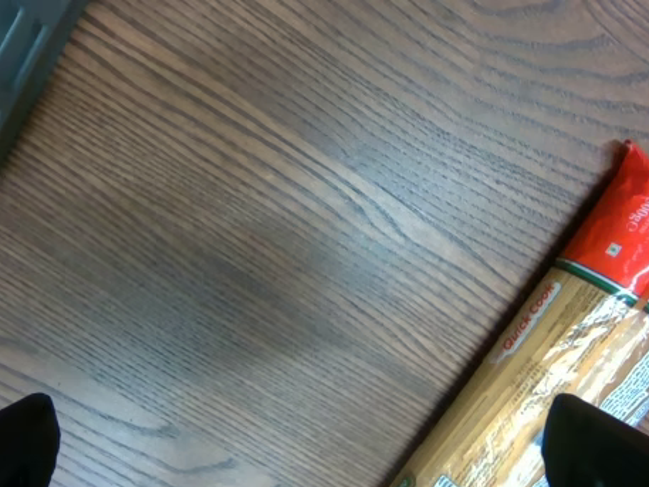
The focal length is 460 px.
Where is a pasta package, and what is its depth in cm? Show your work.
Pixel: (641, 286)
Edge pixels: (507, 327), (639, 419)
Apparent span = sqrt((639 - 507)**2 + (419 - 327)**2) = 161 px
True span ~ 7.9 cm
Distance = focal length * true span / apparent span = 460 * 7.9 / 161 = 22.6 cm
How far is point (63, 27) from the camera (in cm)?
20.5
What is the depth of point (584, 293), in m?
0.22
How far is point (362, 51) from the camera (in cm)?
22.1
